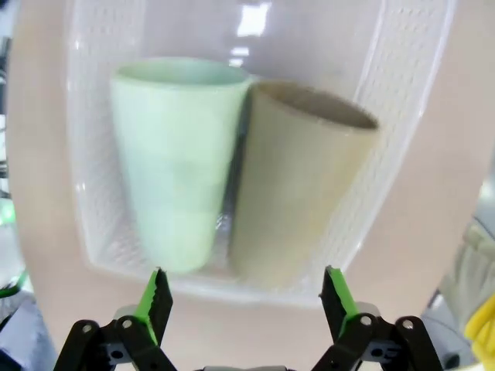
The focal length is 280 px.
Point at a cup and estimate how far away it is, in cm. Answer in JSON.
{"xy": [178, 106], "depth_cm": 13.0}
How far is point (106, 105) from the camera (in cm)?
17.9
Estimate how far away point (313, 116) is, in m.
0.20
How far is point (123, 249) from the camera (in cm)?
23.8
